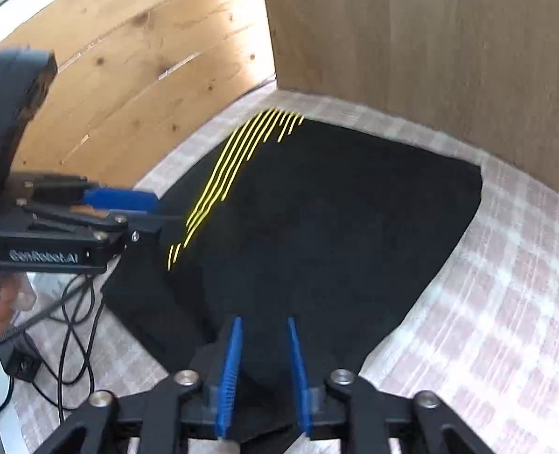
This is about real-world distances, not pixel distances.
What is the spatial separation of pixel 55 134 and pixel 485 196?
413 millimetres

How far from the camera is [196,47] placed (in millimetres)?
307

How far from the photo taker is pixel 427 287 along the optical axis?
0.156 metres

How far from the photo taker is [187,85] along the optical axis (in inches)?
12.69

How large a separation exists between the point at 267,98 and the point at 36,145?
0.282 m

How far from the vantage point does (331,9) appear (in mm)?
241

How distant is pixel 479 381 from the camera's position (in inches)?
4.48

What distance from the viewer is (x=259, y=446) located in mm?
118

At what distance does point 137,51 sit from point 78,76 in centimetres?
7.6

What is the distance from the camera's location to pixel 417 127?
0.792ft

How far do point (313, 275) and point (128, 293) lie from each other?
0.146 m

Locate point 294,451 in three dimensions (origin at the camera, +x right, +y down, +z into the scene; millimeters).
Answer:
(10, 120, 120)

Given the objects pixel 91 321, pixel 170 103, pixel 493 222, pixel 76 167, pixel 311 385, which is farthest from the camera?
pixel 170 103

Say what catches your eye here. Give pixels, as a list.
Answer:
- black plug box (22, 364)

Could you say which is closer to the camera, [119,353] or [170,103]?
[119,353]

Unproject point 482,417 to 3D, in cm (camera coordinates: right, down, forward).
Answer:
(11.4, 10.0, 10.1)

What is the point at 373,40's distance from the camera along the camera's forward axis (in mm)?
237

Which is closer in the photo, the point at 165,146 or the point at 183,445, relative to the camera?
the point at 183,445
